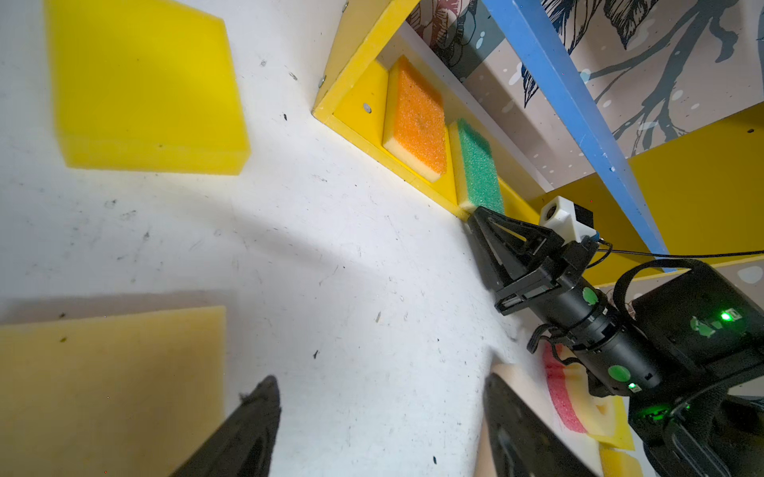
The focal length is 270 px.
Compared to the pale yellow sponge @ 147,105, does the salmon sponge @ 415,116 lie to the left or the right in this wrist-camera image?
right
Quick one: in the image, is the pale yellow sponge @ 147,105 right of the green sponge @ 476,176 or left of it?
left
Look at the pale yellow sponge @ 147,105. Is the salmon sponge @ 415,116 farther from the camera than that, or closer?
farther
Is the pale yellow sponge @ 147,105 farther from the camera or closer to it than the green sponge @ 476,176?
closer
